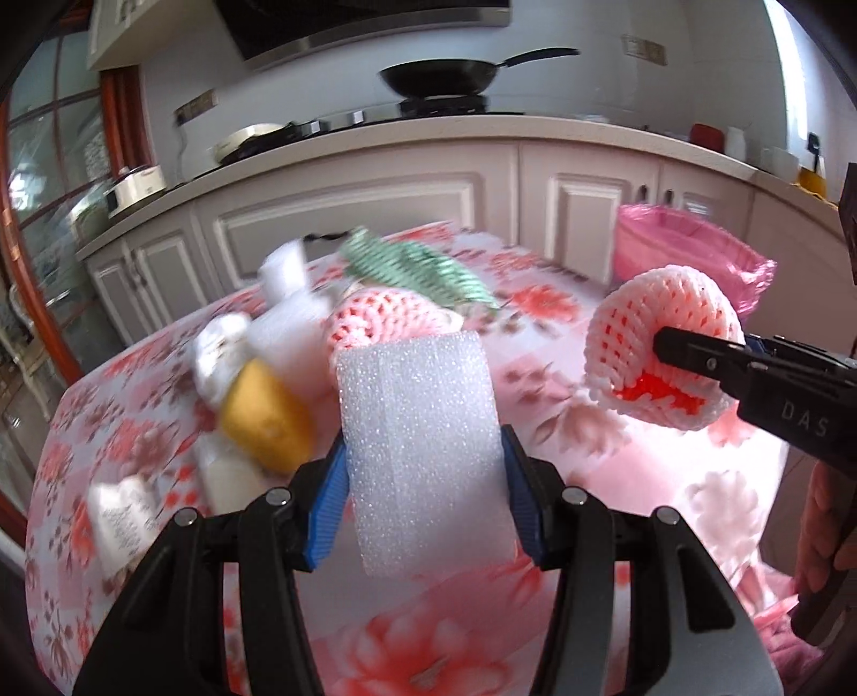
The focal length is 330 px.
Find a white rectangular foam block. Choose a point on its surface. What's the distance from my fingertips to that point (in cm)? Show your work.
Where the fingertips would meet: pixel (426, 438), depth: about 13.1 cm
White rectangular foam block: pixel (421, 426), depth: about 10.4 cm
Ahead = object depth - fingertip depth = 10.4 - 13.1 = -2.7 cm
Right of the fingertips: about -0.2 cm
Down from the fingertips: about -1.1 cm
Total distance = sqrt(ahead^2 + right^2 + down^2) = sqrt((-2.7)^2 + (-0.2)^2 + (-1.1)^2) = 2.9 cm
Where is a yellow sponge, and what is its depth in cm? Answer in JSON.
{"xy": [263, 416], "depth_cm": 17.6}
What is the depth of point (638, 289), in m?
0.136
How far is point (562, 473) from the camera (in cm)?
18.3
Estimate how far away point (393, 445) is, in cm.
10.3
